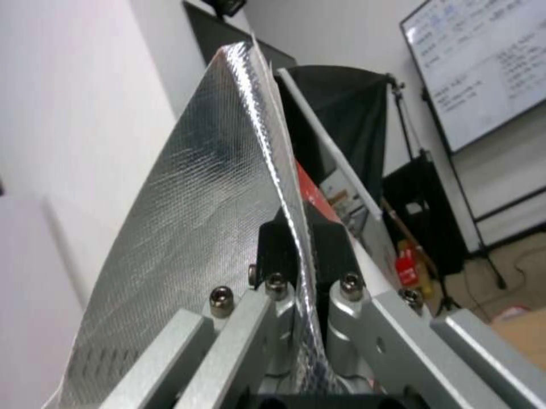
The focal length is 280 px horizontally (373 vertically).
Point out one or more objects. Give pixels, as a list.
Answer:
- bag (198, 228)

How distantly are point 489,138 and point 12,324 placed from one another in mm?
3165

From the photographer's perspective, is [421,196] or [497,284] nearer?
[497,284]

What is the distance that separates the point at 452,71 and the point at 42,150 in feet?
8.449

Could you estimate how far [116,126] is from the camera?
101.9 centimetres

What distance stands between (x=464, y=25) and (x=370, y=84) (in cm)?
129.9

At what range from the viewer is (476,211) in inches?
95.33

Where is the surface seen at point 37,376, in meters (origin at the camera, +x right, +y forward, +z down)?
(-0.951, 1.095, 0.513)

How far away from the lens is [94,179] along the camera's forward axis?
1.117 m

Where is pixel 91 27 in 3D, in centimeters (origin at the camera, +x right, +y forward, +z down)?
(-65.8, 97.8, -48.0)

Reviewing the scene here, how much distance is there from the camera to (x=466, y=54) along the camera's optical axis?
6.664 ft

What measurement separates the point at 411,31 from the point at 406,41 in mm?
57

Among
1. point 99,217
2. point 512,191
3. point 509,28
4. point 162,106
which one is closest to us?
point 162,106

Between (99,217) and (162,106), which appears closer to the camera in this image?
(162,106)

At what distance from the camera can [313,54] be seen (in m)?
2.603

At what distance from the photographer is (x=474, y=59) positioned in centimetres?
201.8

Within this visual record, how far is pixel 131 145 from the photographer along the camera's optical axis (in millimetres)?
1006

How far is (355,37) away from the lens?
2.446 meters
